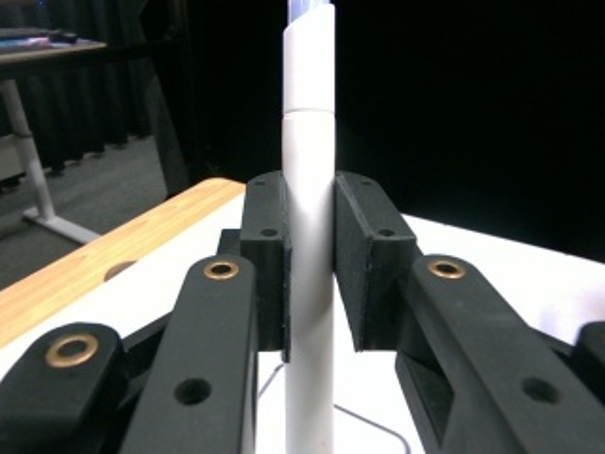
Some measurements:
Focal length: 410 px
Question: white marker visible? (Y/N)
Answer: Y

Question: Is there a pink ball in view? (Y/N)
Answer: N

